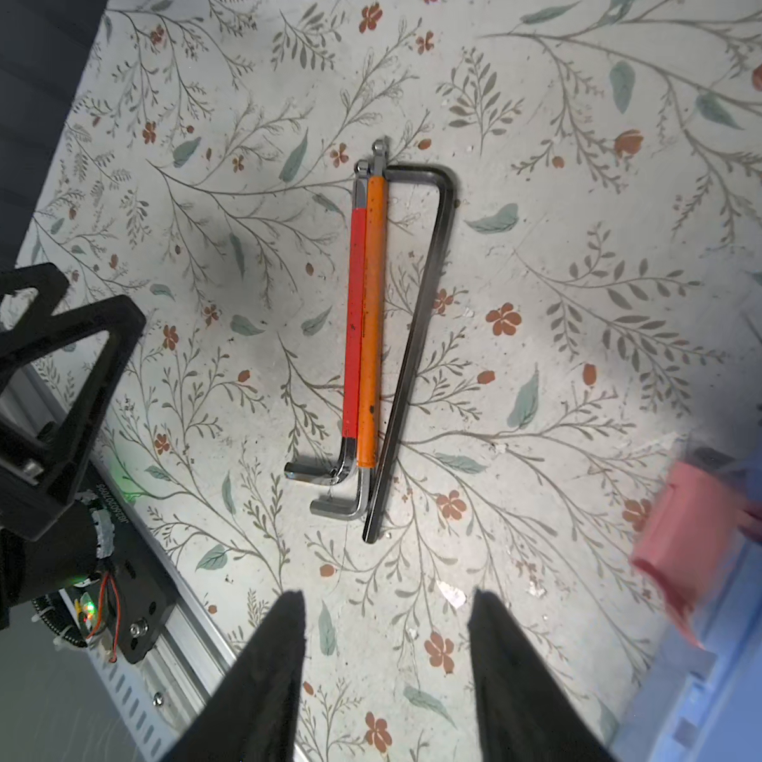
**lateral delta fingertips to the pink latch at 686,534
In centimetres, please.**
right by 12.1

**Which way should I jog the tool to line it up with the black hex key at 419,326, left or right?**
right

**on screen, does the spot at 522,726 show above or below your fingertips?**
below

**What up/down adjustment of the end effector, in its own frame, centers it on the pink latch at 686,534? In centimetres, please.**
down by 4.4

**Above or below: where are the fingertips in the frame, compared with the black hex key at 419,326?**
below

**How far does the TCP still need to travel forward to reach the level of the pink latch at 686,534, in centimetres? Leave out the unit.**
6.2

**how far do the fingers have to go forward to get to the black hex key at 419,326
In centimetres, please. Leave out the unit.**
16.5

